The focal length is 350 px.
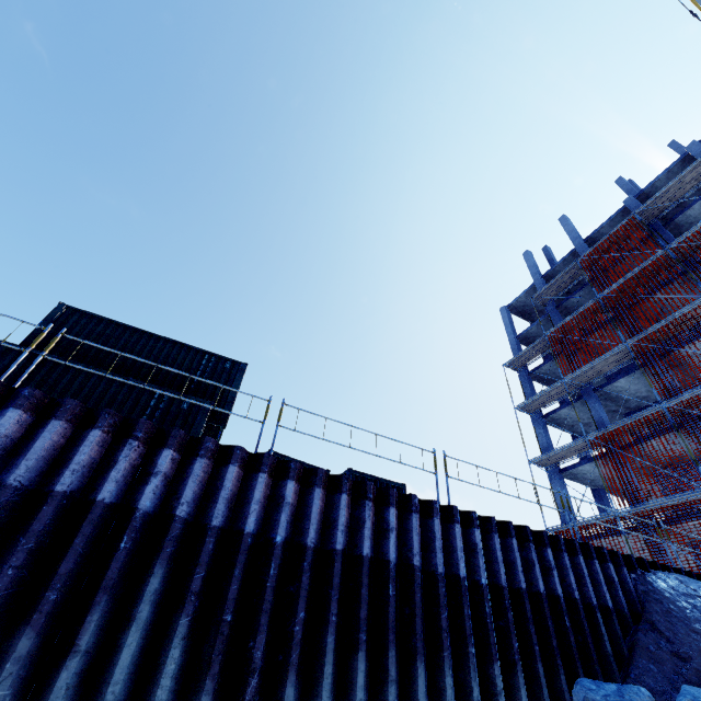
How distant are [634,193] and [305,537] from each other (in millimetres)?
37790

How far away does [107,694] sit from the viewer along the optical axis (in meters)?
3.74

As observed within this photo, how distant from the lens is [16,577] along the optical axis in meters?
3.95

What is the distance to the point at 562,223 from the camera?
1183 inches

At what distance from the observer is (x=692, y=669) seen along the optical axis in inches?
251

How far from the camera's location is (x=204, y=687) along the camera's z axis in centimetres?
410

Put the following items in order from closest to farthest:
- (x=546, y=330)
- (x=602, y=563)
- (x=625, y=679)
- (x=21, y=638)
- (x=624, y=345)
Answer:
(x=21, y=638), (x=625, y=679), (x=602, y=563), (x=624, y=345), (x=546, y=330)

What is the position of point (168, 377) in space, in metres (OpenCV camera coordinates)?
(-5.85, 0.86, 11.23)

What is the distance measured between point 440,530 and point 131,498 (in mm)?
5387

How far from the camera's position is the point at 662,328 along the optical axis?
59.3 ft

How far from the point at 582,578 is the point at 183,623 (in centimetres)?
805

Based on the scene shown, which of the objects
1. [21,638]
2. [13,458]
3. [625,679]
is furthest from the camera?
[625,679]

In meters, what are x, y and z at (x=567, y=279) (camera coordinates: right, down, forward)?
(16.14, -5.24, 26.02)

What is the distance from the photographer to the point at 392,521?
20.9 feet

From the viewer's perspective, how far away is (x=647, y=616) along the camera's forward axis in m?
7.48

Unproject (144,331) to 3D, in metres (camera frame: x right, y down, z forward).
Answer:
(-6.94, -0.64, 11.79)

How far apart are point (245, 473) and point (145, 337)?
8.16 meters

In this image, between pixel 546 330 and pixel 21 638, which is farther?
pixel 546 330

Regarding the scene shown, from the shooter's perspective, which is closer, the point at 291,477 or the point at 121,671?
the point at 121,671

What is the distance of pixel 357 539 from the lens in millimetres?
5969

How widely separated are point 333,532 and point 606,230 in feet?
103

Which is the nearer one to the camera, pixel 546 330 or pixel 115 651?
pixel 115 651

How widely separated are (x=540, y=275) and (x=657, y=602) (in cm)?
2773
